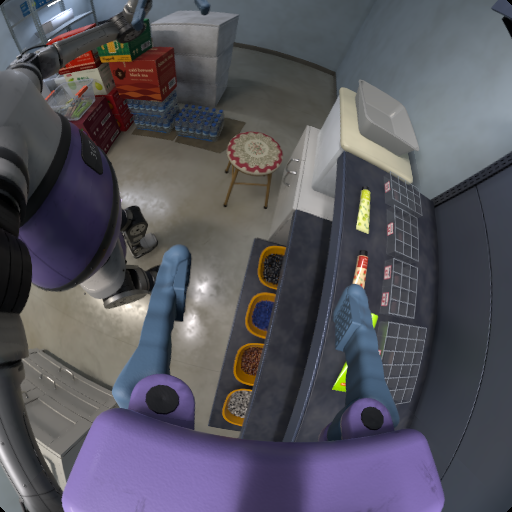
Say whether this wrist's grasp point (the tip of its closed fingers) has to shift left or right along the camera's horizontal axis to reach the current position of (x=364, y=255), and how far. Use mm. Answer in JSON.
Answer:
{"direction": "right", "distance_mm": 209}

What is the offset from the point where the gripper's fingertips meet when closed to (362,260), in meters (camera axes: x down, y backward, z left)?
(-0.009, -0.256, -0.202)

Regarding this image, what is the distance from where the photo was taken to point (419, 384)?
37.7 cm

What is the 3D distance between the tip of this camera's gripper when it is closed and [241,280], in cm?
124.3

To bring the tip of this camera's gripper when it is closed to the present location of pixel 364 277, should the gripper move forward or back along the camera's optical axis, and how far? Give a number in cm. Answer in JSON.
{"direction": "forward", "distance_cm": 25.4}

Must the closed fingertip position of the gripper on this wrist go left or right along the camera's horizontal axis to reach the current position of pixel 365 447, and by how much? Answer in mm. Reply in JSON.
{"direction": "right", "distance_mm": 18}

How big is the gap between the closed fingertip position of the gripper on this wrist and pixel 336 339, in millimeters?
54

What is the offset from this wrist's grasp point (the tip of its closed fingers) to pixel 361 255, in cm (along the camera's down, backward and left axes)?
(-1.9, -26.0, -20.2)

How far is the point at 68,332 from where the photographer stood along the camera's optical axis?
1.055 m

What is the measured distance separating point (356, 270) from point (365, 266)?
20mm

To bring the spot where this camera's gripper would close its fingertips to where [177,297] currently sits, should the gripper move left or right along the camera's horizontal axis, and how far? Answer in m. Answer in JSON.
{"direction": "left", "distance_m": 0.044}

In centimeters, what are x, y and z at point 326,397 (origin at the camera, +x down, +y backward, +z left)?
(27.2, -33.9, -13.6)

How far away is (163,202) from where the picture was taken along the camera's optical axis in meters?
1.386

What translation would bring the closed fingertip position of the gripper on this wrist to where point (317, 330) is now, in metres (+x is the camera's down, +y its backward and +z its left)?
(0.127, -0.259, -0.113)

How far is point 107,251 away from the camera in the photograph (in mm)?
413

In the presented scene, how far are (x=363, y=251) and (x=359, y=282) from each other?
0.063 metres

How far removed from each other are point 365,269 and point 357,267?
17mm

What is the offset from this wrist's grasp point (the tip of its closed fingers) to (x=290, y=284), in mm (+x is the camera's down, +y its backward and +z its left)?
(85, -637, -117)

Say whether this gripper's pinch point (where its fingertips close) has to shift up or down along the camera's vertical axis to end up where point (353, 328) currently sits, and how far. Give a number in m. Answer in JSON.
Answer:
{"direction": "down", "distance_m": 0.019}

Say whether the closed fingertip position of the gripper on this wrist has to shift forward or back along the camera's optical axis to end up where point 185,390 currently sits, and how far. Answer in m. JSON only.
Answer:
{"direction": "back", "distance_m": 0.085}
